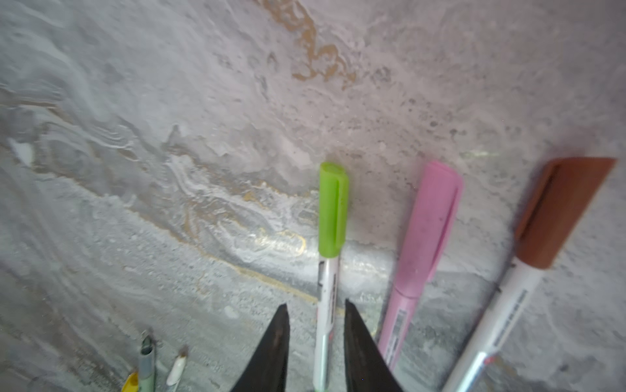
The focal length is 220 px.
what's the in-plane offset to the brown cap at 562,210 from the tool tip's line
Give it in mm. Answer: Move 90 mm right and 47 mm up to align with the brown cap at 562,210.
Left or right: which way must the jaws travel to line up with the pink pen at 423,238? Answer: Confirmed: right.
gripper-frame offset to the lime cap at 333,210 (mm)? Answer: The TCP reaches the lime cap at 333,210 after a tool-frame translation of 10 mm right, 36 mm up and 22 mm forward.
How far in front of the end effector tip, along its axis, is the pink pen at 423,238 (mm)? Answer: Approximately 11 mm.
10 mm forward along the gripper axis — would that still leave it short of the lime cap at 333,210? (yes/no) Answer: yes
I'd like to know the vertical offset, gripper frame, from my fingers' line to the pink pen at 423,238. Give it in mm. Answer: Roughly 30 mm up.
